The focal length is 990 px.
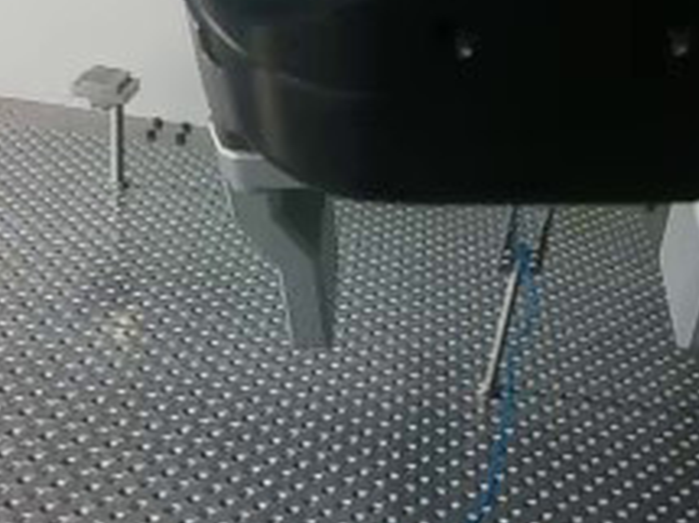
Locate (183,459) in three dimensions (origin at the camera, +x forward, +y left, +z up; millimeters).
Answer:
(633, 105, -126)

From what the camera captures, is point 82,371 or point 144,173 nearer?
point 82,371

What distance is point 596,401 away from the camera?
28.75 inches

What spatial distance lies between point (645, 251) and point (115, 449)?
21.66 inches

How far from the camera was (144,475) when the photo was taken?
0.616 metres

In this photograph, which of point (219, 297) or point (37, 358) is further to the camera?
point (219, 297)

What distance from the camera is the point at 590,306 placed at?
847mm

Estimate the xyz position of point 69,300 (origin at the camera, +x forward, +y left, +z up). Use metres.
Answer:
(0.770, 0.211, -0.030)

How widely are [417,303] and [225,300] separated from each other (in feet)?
0.514

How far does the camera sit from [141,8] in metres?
1.479

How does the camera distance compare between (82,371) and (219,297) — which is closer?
(82,371)

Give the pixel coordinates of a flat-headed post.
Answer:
[112, 112]

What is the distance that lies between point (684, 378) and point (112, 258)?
47.4cm

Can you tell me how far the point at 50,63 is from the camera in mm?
1535

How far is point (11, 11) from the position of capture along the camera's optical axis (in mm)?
1498

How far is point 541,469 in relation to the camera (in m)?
0.659

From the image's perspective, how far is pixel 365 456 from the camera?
652 mm

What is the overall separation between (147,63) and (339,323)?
867mm

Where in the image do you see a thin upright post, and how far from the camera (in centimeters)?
[502,336], 70.6 centimeters
